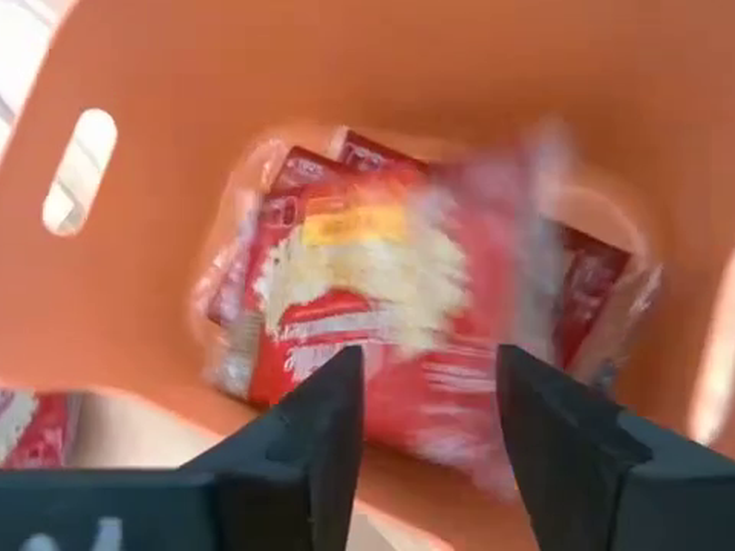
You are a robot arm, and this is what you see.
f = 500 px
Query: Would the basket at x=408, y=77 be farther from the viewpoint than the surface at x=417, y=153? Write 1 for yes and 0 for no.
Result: 0
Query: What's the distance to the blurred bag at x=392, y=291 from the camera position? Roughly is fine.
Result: Approximately 207 mm.
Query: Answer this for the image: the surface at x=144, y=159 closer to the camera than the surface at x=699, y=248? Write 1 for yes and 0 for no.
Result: 0
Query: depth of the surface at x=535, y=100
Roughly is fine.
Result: Approximately 202 mm.
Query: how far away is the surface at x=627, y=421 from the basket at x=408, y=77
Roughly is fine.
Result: Approximately 190 mm.
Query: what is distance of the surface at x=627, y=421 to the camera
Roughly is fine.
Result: Approximately 68 mm.
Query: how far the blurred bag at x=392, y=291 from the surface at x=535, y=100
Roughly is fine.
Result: Approximately 99 mm.
